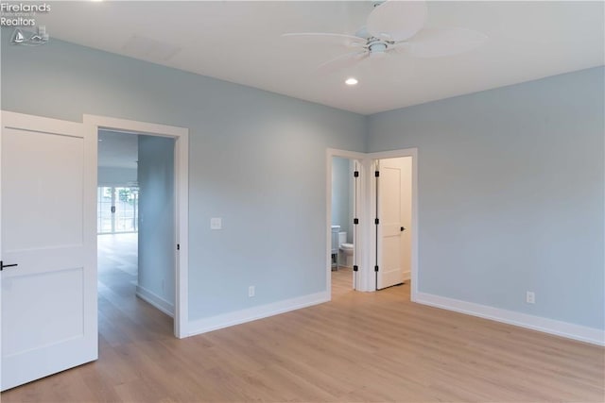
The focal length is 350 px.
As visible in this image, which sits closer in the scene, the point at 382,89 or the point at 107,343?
the point at 107,343

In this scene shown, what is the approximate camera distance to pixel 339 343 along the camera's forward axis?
349cm

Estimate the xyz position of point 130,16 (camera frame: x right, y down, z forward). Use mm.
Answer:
(-1223, -1321, 2520)

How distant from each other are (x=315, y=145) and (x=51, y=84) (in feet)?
9.73

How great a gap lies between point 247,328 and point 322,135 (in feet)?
8.86

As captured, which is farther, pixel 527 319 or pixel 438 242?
pixel 438 242

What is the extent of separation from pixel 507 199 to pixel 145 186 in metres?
4.77

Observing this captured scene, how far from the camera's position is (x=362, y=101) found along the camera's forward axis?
4.71 meters

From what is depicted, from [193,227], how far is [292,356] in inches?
63.2

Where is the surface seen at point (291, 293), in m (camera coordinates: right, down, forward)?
(-0.14, 1.18, 4.56)

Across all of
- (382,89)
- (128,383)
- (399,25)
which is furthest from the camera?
(382,89)

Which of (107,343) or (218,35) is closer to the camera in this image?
(218,35)

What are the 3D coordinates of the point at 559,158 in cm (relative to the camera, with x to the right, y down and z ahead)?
(269, -46, 370)

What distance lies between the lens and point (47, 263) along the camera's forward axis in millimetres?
2744

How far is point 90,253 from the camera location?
2.98 metres

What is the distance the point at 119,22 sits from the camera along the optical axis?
2598 mm

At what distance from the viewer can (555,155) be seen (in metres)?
3.73

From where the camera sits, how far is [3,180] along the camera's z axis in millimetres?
2531

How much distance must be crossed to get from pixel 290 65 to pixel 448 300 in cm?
348

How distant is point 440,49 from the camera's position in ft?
7.29

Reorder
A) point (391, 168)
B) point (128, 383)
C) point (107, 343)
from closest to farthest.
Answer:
point (128, 383), point (107, 343), point (391, 168)

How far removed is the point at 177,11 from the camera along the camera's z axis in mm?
2445

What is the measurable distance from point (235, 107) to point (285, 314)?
2.55 meters
